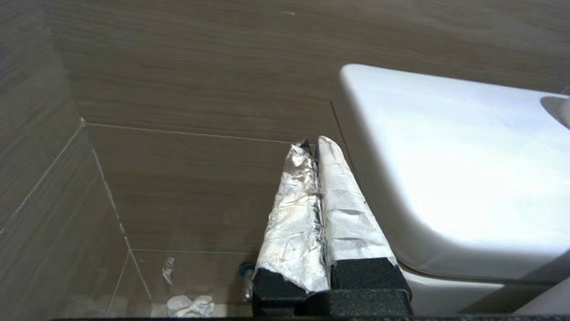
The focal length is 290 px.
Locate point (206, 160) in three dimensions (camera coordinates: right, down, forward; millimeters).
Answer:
(-132, -7, 486)

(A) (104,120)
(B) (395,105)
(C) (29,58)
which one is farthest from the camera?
(A) (104,120)

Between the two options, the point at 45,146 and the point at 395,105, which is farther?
the point at 45,146

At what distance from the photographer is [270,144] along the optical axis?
463 millimetres

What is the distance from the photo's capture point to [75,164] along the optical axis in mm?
421

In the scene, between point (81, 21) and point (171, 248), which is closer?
point (81, 21)

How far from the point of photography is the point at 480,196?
5.57 inches

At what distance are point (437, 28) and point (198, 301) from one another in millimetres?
834

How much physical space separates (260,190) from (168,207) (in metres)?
0.187

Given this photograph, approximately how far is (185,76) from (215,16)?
0.090 meters

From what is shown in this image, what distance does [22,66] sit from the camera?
0.308 m

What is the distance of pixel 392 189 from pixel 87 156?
1.549ft

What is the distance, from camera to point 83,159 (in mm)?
439

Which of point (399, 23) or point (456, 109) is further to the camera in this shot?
point (399, 23)

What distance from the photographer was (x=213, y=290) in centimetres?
80.5

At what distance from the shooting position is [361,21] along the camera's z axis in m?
0.352

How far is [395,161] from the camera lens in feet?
0.510

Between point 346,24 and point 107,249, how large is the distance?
56.3 centimetres

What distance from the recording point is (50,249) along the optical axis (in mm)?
370

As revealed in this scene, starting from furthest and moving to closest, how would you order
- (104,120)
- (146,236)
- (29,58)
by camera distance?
(146,236) > (104,120) > (29,58)

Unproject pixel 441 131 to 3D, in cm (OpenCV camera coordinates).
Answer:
(9.8, -2.1, 18.2)

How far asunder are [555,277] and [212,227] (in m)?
0.553

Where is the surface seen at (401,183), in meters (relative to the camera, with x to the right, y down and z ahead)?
(0.060, 0.010, 0.152)
